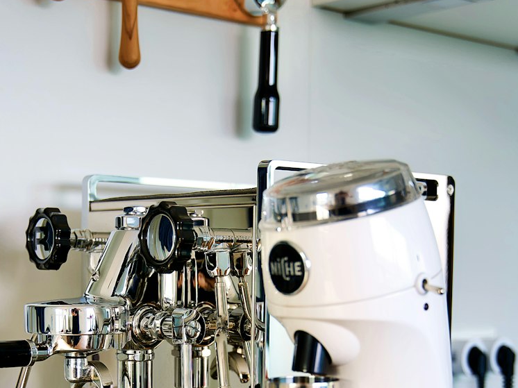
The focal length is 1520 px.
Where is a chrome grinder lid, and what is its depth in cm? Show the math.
Location: (339, 193)
Opposite edges: (262, 205), (414, 180)
Apparent size = sqrt((414 - 262)**2 + (205 - 180)**2) = 154 px
True size ~ 11.3 cm
Depth = focal length * true size / apparent size = 1520 * 11.3 / 154 = 111.5 cm
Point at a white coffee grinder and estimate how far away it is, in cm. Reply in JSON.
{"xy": [352, 379], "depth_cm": 117.0}
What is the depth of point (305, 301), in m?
1.135
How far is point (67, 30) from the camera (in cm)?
155.0
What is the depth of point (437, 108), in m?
1.915
